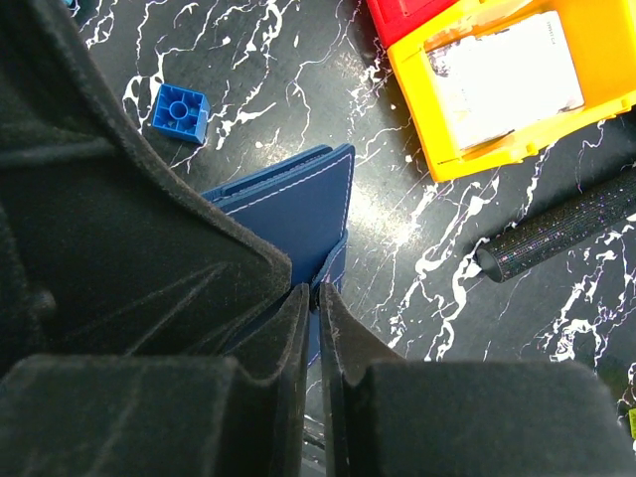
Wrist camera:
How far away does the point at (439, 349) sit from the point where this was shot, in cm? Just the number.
38.0

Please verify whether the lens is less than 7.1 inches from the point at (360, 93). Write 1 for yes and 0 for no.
0

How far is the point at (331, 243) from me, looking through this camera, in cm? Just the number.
15.7

